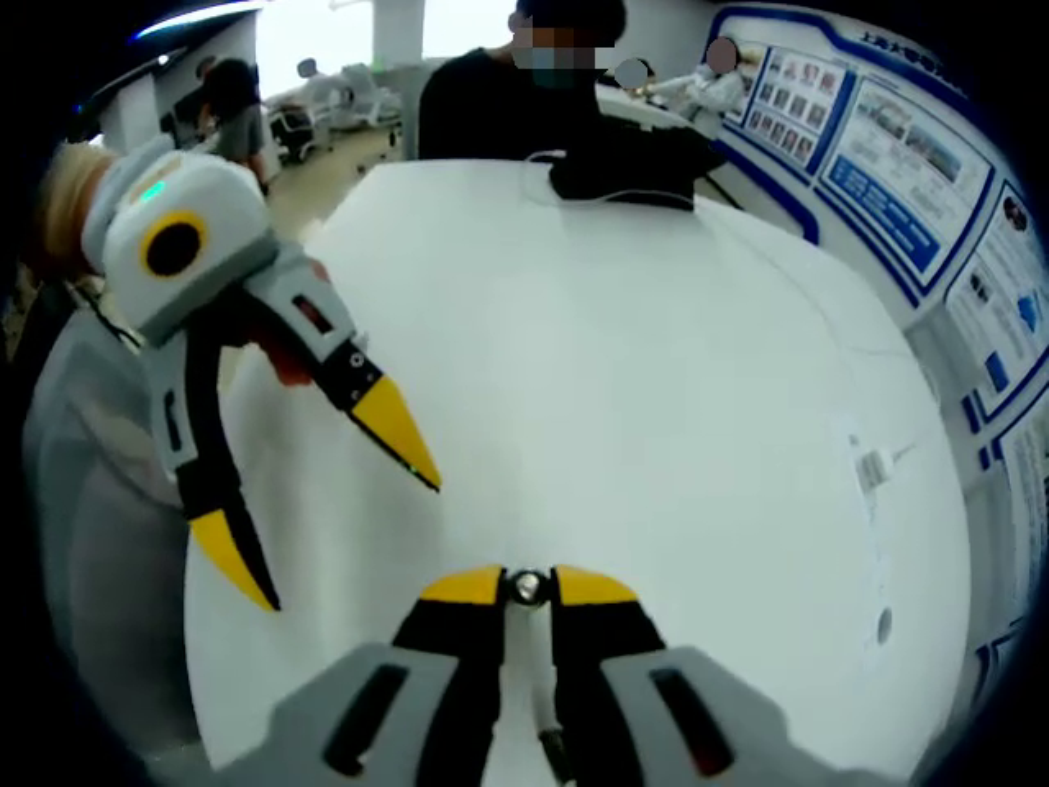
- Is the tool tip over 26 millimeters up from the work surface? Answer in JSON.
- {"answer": true}
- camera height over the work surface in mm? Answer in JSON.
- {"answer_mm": 191}
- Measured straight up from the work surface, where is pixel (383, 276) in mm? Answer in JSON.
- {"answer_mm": 0}
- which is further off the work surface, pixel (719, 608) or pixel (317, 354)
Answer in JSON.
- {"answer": "pixel (317, 354)"}
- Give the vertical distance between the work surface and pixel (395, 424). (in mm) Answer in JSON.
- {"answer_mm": 73}
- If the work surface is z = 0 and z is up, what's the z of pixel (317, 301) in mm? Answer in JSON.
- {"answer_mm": 97}
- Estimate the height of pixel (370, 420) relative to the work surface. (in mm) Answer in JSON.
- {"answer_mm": 77}
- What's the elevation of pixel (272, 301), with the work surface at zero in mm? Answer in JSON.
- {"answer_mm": 107}
